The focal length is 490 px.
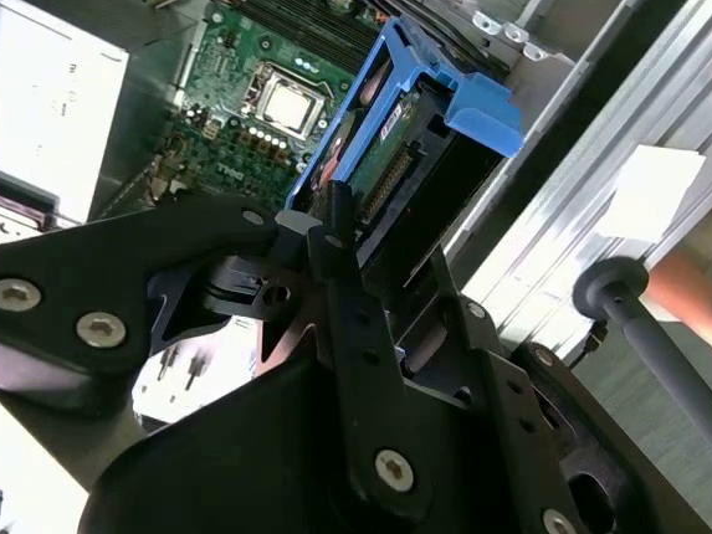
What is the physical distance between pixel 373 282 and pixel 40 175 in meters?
0.289

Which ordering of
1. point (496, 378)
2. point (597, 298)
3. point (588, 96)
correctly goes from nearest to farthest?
point (496, 378) < point (588, 96) < point (597, 298)

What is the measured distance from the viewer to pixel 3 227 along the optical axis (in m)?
0.325

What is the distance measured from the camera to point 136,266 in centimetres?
8.0

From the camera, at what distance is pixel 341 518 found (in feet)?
0.208

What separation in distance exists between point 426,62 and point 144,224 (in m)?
0.088

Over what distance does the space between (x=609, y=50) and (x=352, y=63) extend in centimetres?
20.9

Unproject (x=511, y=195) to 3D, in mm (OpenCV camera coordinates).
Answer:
(98, -45, 315)

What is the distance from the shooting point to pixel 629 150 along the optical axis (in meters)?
0.477

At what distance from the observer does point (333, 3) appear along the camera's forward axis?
1.252 feet

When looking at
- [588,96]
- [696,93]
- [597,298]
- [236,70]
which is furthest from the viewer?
[597,298]

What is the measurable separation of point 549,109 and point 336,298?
0.250 m

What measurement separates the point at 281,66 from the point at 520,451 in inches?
15.75

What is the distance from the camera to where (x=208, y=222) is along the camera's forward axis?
0.099 metres

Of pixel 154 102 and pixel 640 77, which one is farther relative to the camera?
pixel 640 77

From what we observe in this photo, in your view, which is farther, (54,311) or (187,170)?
(187,170)

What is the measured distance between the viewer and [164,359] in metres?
0.595

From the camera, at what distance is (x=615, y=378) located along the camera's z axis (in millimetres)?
1853

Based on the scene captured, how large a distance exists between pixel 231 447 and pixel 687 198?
22.40 inches

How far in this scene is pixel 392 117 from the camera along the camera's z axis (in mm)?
142

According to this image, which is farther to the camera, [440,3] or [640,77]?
[640,77]

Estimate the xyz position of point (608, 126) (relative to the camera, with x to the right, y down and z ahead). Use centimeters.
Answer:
(23.6, -13.2, 46.3)

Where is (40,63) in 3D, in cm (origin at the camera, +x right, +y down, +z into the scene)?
(-18.7, -12.1, 28.2)
